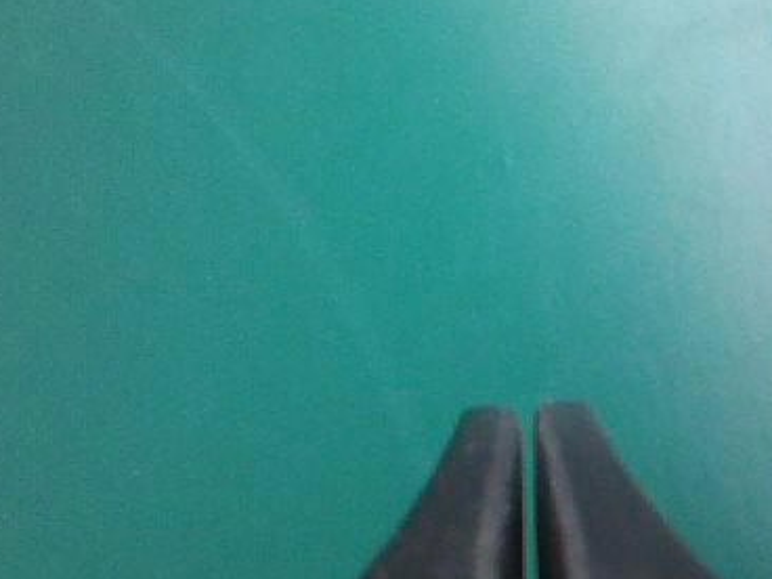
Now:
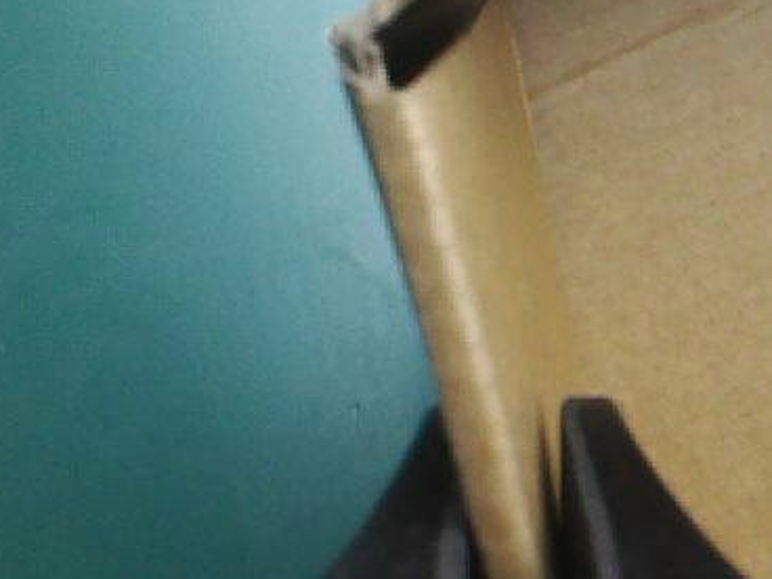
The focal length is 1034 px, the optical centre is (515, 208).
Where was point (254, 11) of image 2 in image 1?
out of view
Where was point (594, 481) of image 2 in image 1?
on the gripper
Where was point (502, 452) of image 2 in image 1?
moved
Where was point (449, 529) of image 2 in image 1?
on the gripper
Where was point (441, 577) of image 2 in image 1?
on the gripper
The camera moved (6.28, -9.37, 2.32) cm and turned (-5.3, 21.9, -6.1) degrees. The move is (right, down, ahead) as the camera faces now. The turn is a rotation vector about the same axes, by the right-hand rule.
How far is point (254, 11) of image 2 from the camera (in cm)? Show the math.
Same point in image 1: out of view, so can't triangulate
Estimated depth: about 36.2 cm
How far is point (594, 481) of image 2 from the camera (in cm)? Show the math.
Same point in image 1: it moves with the camera, so can't triangulate
Estimated depth: about 9.6 cm
